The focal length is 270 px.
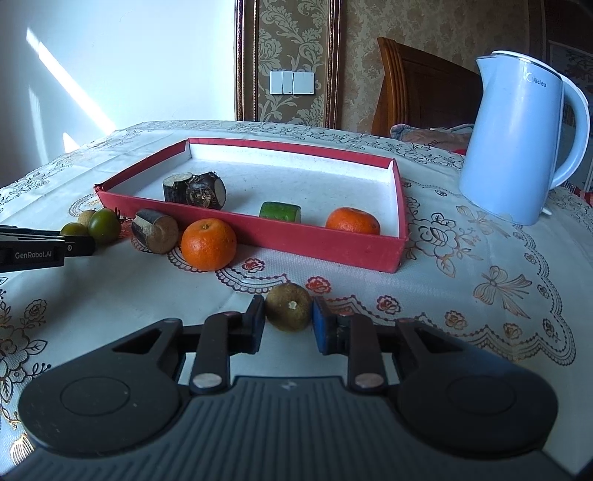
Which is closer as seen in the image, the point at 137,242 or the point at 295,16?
the point at 137,242

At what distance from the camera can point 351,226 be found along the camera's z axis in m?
0.206

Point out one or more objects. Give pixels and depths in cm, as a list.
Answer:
- brownish fruit [288, 306]: 13.2 cm
- red tray [322, 247]: 20.9 cm

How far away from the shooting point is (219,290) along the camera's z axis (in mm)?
190

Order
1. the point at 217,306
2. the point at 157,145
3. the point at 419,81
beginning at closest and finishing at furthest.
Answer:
the point at 217,306, the point at 157,145, the point at 419,81

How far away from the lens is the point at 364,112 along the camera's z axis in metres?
1.151

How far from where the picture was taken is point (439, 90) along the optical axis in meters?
1.114

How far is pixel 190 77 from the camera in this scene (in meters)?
0.828

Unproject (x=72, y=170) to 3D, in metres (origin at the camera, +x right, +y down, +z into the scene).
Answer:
(-0.431, -0.128, 0.417)

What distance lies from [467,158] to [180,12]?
990mm

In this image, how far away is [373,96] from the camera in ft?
3.695

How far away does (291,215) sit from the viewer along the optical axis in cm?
21.9

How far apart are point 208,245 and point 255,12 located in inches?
37.14

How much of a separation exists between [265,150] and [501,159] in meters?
0.333

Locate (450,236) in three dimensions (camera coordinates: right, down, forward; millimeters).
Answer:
(167, 3, 250)

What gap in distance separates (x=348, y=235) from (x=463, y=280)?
0.112 metres

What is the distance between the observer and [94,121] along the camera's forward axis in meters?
0.778

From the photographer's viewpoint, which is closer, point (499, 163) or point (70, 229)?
point (70, 229)
